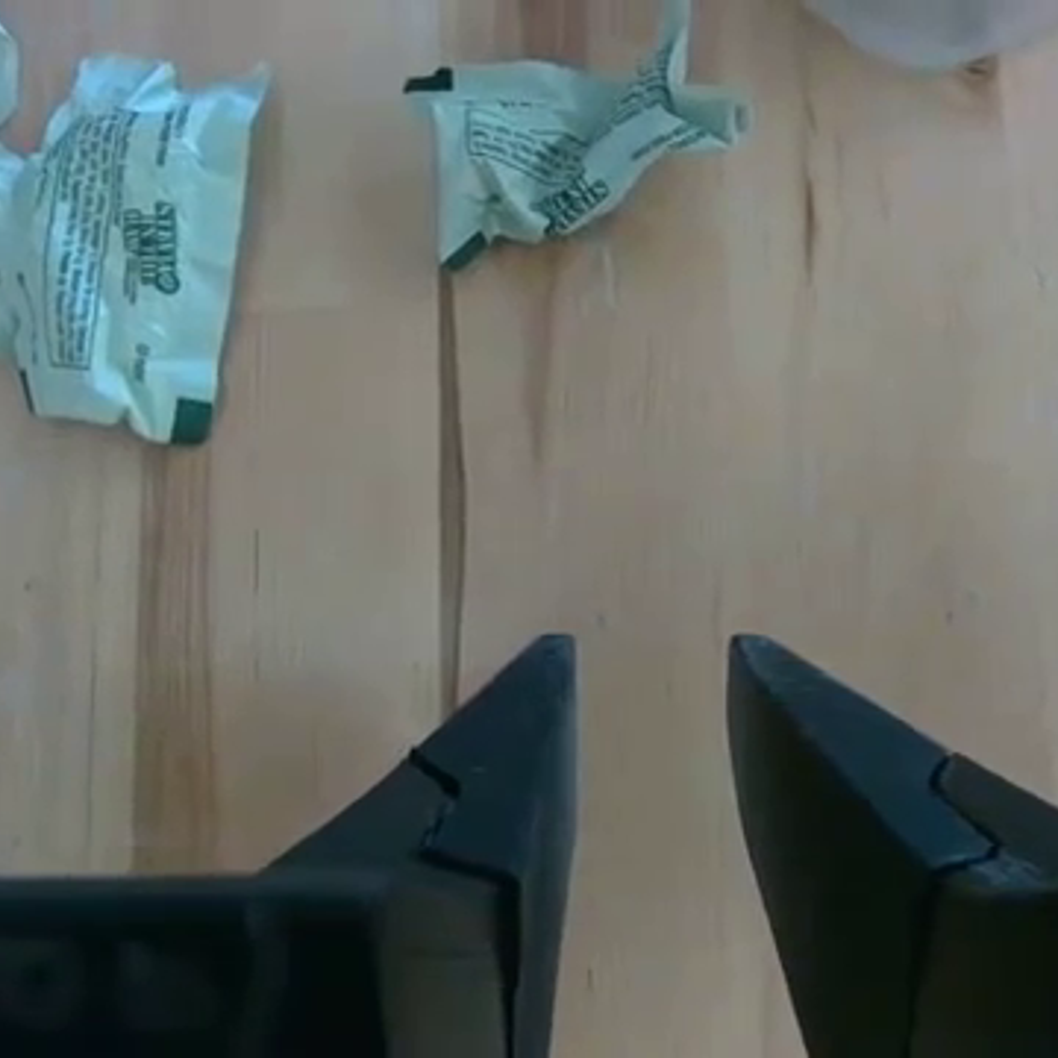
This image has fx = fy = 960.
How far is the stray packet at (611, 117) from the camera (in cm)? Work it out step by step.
Physical span ≈ 3.8 cm
Opposite edges: (440, 172), (706, 88)
Apparent span = √((706 - 440)² + (172 - 88)²) = 279 px
Depth = focal length · physical span / apparent span = 960 · 3.8 / 279 = 13.1 cm
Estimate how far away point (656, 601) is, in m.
0.137
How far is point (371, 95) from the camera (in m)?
0.145
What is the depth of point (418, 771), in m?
0.072
